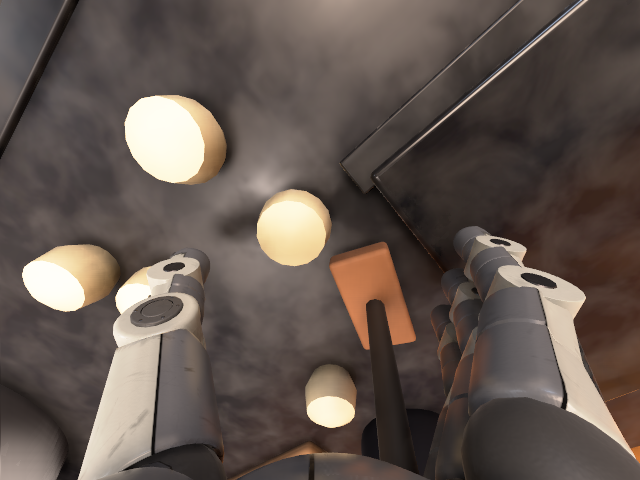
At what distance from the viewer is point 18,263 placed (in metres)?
0.217

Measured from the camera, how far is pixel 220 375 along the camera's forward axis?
10.38 inches

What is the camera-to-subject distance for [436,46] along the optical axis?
0.464ft

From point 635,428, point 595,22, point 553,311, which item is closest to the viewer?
point 553,311

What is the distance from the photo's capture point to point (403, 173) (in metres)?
0.155

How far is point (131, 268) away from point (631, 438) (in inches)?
23.59

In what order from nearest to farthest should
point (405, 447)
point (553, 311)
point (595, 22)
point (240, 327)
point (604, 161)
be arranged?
point (553, 311) → point (405, 447) → point (595, 22) → point (604, 161) → point (240, 327)

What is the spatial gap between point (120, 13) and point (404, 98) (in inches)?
7.43

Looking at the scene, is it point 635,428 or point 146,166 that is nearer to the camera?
point 146,166

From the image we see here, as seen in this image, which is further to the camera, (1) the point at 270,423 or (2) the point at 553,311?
(1) the point at 270,423

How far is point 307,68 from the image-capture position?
14.8 centimetres

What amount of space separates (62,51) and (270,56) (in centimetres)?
14.0

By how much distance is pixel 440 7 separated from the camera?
0.134 metres

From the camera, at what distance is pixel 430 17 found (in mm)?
136

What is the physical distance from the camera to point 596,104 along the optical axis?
13.6cm

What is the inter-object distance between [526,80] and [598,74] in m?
0.039

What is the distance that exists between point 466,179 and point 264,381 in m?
0.287

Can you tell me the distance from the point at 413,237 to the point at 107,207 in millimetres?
260

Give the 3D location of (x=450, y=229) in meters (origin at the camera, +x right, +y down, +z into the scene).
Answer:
(0.098, -0.008, 0.169)

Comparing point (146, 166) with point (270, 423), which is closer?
point (146, 166)

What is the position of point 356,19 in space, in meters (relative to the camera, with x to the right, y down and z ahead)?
(0.022, -0.135, 0.138)

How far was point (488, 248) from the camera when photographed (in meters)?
0.110

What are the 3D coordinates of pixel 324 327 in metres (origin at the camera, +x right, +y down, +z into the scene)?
(0.005, 0.089, 0.230)
